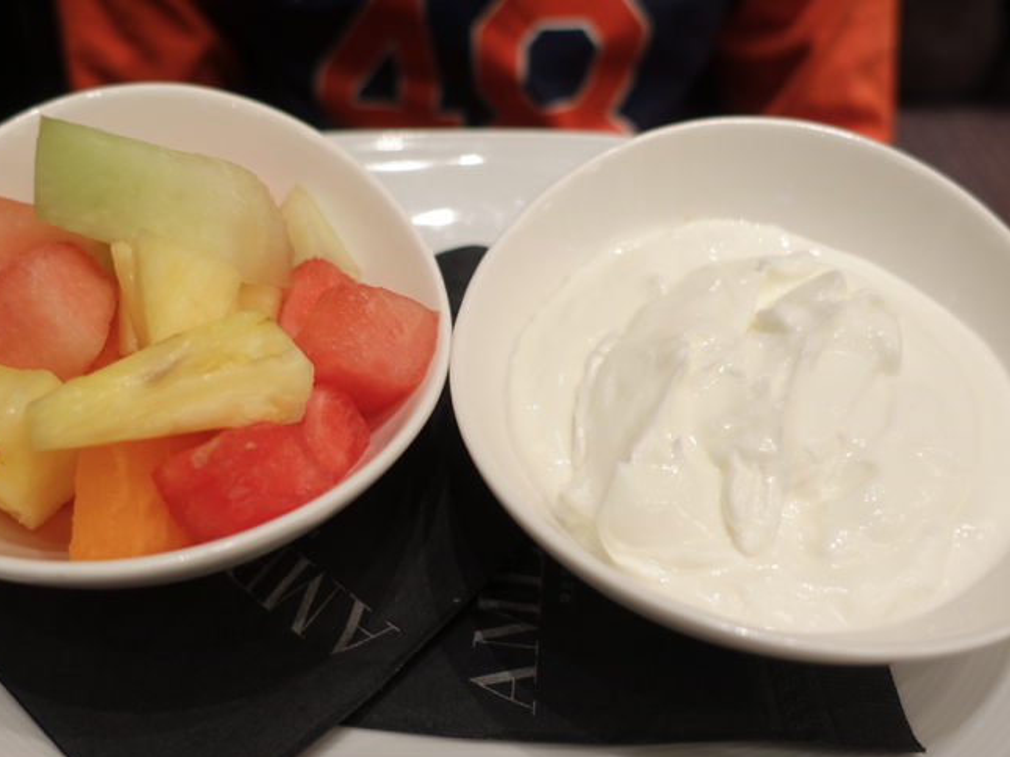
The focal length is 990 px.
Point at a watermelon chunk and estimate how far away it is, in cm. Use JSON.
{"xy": [240, 480], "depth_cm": 17.8}
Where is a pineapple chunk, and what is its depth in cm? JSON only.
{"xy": [181, 386], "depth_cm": 18.2}
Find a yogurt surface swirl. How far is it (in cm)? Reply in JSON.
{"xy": [770, 427], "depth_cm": 19.9}
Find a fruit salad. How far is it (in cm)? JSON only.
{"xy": [145, 348], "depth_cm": 19.5}
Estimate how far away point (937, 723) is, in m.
0.197
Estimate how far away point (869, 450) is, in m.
0.203
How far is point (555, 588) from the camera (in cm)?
21.1
